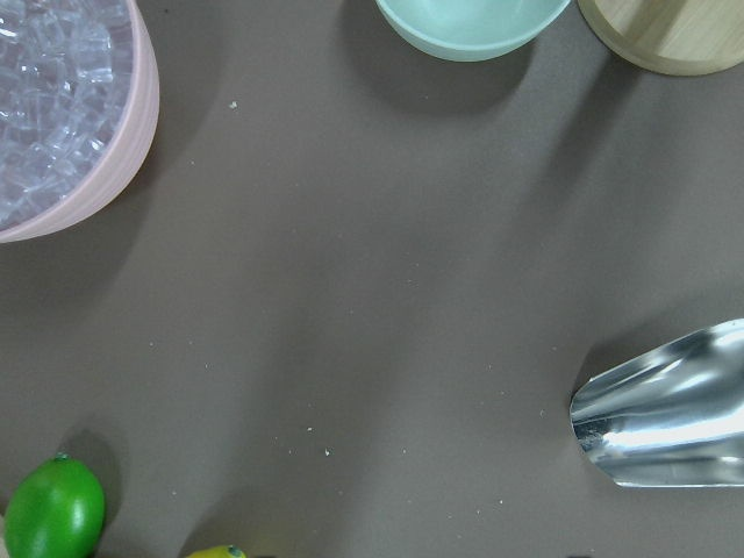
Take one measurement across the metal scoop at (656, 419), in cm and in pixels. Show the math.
Physical span ≈ 8.6 cm
Edge pixels: (656, 348), (656, 487)
Span in the image = 487 - 348 = 139 px
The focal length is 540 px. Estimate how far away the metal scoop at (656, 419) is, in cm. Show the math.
Distance from the camera = focal length * physical span / span in the image = 540 * 8.6 / 139 = 33.4 cm
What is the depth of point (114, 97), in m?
0.31
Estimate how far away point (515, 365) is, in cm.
35.5
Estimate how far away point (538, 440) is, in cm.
35.1
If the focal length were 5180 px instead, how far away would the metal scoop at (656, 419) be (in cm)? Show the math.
Distance from the camera = focal length * physical span / span in the image = 5180 * 8.6 / 139 = 320.5 cm
